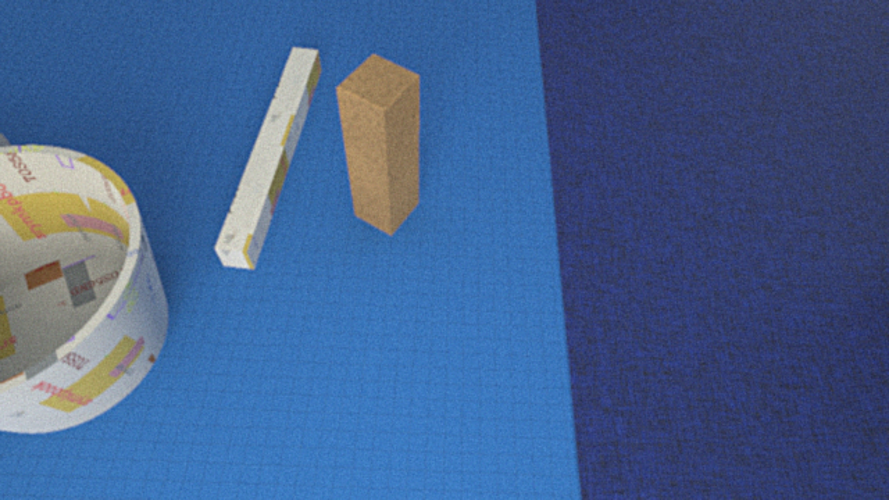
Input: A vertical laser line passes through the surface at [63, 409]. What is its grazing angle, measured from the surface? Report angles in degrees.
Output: around 11°
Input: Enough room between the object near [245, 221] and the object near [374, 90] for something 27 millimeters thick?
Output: yes
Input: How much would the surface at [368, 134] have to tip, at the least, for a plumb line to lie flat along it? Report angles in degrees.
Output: around 0°
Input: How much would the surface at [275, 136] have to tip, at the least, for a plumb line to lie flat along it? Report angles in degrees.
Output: around 90°
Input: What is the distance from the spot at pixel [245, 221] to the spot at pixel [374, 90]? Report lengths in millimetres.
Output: around 121 millimeters
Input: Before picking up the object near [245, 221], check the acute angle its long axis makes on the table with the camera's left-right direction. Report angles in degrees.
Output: around 83°
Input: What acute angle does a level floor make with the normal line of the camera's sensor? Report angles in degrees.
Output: around 57°
